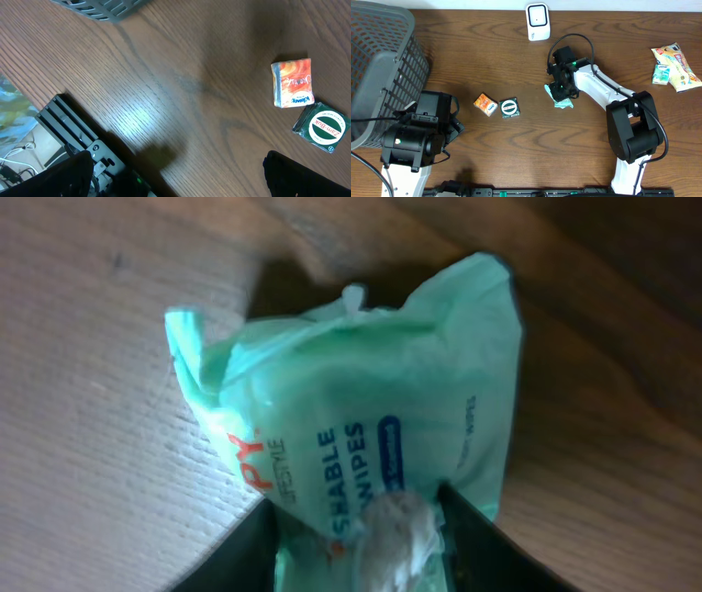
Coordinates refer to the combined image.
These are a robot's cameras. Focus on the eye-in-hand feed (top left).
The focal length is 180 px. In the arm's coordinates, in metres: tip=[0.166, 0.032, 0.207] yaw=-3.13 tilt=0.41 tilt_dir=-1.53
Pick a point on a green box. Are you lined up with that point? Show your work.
Green box: pixel (323, 127)
Where the gripper would land: (177, 111)
Gap right in the picture ≈ 0.234 m
Gap up in the picture ≈ -0.019 m
Picture right, in the arm's axes = (cos(yaw), sin(yaw)) = (cos(-3.13), sin(-3.13)) = (-1.000, -0.012)
Picture up, in the arm's axes = (-sin(yaw), cos(yaw)) = (0.012, -1.000)
Move = gap right * picture right + gap up * picture up = 0.234 * (-1.000, -0.012) + (-0.019) * (0.012, -1.000) = (-0.234, 0.016) m
Goal = tip + move = (0.166, 0.032) + (-0.234, 0.016) = (-0.068, 0.048) m
Length of the move = sqrt((-0.234)^2 + 0.016^2) = 0.235 m
Lined up (within 0.02 m)? 0.235 >= 0.02, so no
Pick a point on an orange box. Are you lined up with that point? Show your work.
Orange box: pixel (291, 82)
Where the gripper would land: (177, 111)
Gap right in the picture ≈ 0.176 m
Gap up in the picture ≈ 0.052 m
Picture right, in the arm's axes = (cos(yaw), sin(yaw)) = (cos(-3.13), sin(-3.13)) = (-1.000, -0.012)
Picture up, in the arm's axes = (-sin(yaw), cos(yaw)) = (0.012, -1.000)
Move = gap right * picture right + gap up * picture up = 0.176 * (-1.000, -0.012) + 0.052 * (0.012, -1.000) = (-0.175, -0.054) m
Goal = tip + move = (0.166, 0.032) + (-0.175, -0.054) = (-0.009, -0.022) m
Length of the move = sqrt((-0.175)^2 + (-0.054)^2) = 0.183 m
Lined up (within 0.02 m)? 0.183 >= 0.02, so no
